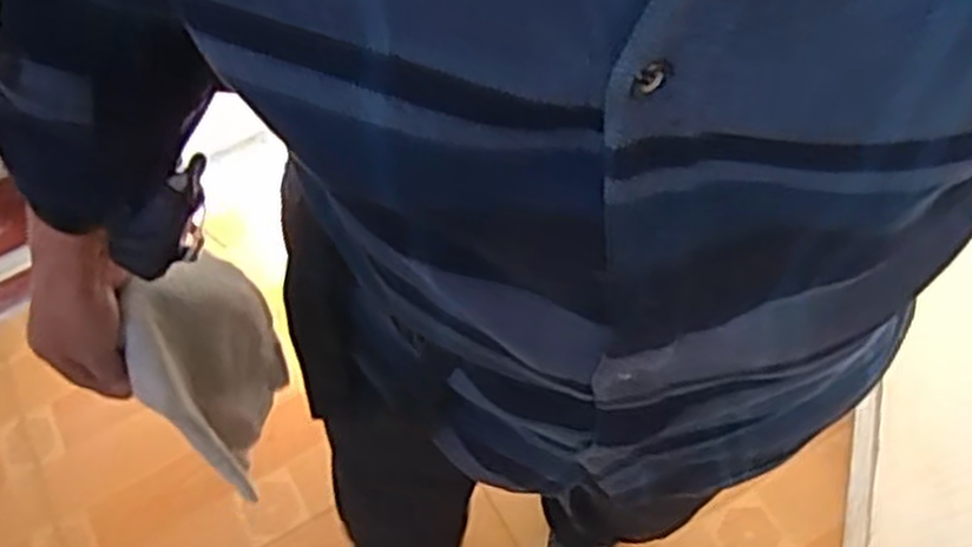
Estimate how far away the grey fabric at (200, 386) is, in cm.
73.5
